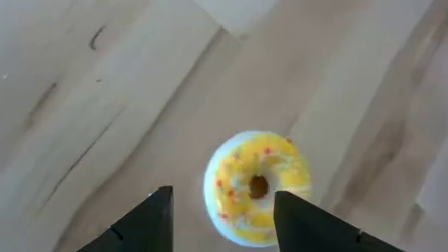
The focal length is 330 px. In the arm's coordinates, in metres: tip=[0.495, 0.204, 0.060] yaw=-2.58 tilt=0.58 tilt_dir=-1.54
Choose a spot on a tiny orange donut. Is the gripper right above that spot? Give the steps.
Tiny orange donut: at (258, 166)
Going straight down, the gripper lands at: (210, 201)
Offset right in the picture ≈ 0.019 m
Offset up in the picture ≈ 0.014 m
Picture right, in the arm's axes = (cos(yaw), sin(yaw)) = (cos(-2.58), sin(-2.58)) = (-0.846, -0.533)
Picture up, in the arm's axes = (-sin(yaw), cos(yaw)) = (0.533, -0.846)
Move = offset right × picture right + offset up × picture up = 0.019 × (-0.846, -0.533) + 0.014 × (0.533, -0.846) = (-0.009, -0.022) m
Goal = tip + move = (0.495, 0.204) + (-0.009, -0.022) = (0.486, 0.182) m
Length of the move = √((-0.009)² + (-0.022)²) = 0.024 m
Lined up (within 0.02 m)? 0.024 ≥ 0.02, so no
